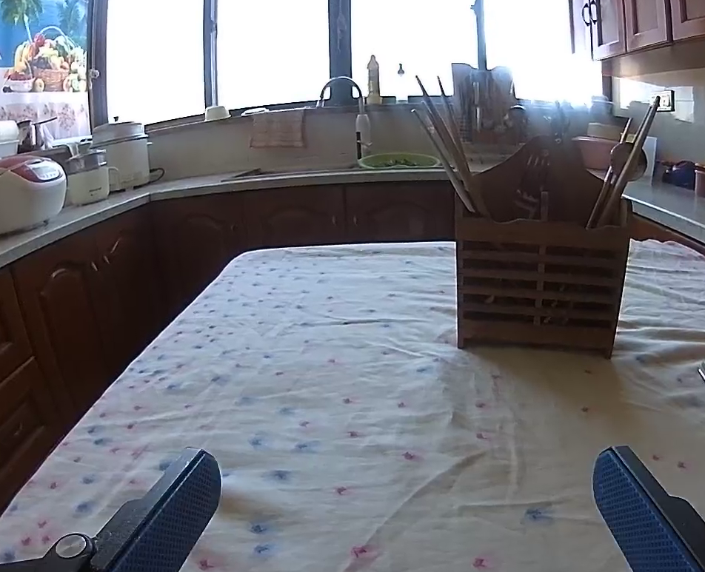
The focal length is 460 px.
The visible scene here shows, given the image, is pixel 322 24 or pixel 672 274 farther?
pixel 322 24

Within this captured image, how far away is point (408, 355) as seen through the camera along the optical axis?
38.4 cm

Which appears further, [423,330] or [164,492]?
[423,330]

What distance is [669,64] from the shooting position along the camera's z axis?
1236 mm

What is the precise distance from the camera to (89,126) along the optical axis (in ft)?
6.77

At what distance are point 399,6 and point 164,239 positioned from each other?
1.51m

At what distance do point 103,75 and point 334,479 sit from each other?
258.6 centimetres

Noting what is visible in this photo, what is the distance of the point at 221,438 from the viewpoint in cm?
28.7

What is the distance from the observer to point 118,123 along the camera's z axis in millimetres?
1699

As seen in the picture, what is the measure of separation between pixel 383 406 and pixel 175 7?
2.46 m

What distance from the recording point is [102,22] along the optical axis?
6.354ft

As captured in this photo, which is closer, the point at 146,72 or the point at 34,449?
the point at 34,449

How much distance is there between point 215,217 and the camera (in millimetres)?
1527

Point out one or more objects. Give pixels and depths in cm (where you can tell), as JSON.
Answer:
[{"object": "slatted wooden utensil holder", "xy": [542, 278], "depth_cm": 35.2}, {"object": "sink", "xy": [307, 172]}, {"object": "cloth-covered table", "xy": [351, 426], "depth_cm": 29.4}]

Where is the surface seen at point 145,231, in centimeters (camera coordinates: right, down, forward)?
(-73.9, -20.0, 150.7)

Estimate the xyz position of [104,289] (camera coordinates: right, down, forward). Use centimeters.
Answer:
(-76.4, -0.1, 125.7)

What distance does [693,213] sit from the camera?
747 mm

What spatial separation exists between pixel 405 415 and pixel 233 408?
0.13 metres
